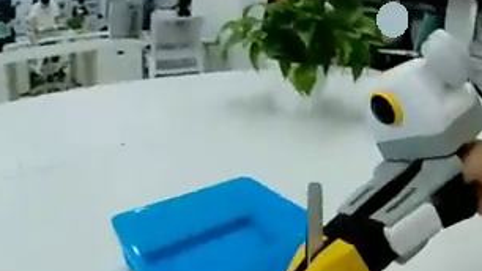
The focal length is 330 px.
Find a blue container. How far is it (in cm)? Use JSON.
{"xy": [210, 248], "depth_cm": 32.9}
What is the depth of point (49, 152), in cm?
49.4
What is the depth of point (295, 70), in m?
0.752
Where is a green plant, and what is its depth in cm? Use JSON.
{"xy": [315, 32], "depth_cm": 69.2}
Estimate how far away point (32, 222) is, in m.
0.315
